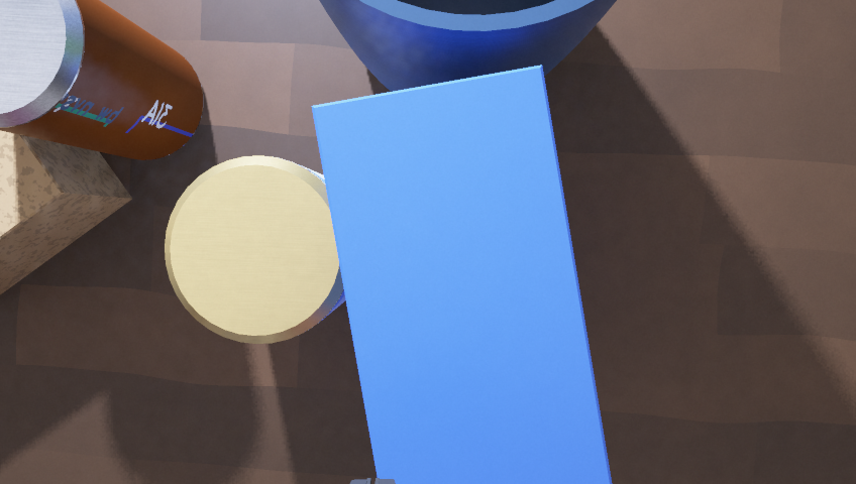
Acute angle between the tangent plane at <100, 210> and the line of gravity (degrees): 0
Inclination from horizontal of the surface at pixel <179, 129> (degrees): 90
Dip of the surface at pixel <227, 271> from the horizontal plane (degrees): 0
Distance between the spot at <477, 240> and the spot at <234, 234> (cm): 12
